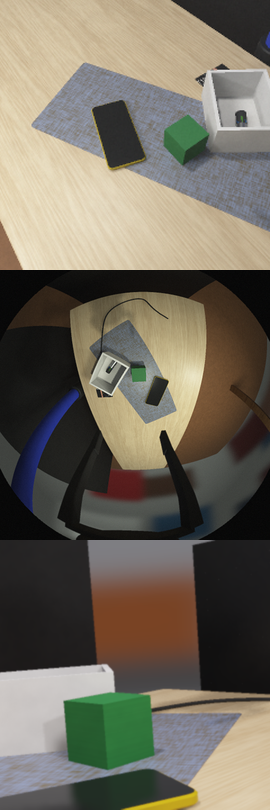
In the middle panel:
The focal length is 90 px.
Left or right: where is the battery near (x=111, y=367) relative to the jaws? left
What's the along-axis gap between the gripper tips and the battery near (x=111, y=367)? 31.7 cm
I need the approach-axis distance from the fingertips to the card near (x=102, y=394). 34.8 cm
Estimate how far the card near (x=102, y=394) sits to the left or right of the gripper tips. left by 16.5 cm
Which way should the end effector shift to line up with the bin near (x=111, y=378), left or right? left
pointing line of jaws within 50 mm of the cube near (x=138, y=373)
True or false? true
